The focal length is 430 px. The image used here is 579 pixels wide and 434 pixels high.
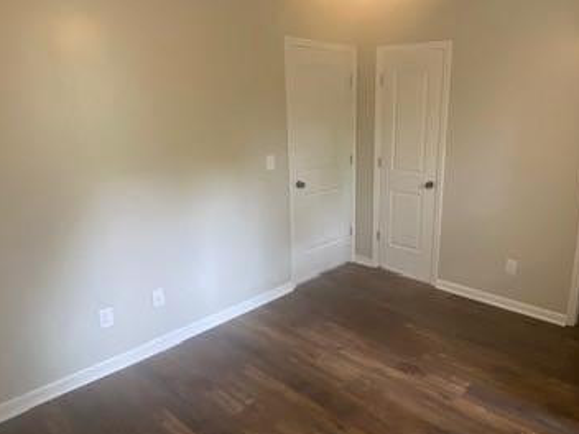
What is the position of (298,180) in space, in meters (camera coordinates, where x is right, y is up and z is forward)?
(0.11, 0.31, 3.62)

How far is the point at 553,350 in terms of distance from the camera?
2.60 metres

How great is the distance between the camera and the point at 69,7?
236 centimetres

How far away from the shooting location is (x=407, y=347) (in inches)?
110

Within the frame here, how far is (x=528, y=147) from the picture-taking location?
9.40 feet

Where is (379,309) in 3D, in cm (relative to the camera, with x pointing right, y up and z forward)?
(73, -73, 334)

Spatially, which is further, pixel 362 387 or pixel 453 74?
pixel 453 74

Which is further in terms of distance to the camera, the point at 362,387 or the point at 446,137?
the point at 446,137

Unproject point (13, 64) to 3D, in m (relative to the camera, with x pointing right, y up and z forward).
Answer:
(-1.25, 0.72, 2.26)

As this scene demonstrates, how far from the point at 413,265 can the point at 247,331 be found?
1.62 m

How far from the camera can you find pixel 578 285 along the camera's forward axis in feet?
9.09

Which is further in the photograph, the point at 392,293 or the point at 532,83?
the point at 392,293

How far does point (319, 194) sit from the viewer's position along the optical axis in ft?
12.6

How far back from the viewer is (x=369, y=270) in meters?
4.12

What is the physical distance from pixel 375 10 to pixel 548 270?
2.57 meters

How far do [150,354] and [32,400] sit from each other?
63 cm

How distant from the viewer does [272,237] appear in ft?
11.7

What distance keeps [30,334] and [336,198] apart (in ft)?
8.02

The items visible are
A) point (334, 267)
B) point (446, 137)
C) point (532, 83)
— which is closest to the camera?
point (532, 83)

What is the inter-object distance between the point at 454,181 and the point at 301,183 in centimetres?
127

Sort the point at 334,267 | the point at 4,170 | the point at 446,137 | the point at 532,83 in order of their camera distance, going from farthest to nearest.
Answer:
the point at 334,267 > the point at 446,137 > the point at 532,83 > the point at 4,170

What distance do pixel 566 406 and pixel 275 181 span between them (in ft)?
8.03

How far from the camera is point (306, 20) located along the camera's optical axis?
335cm
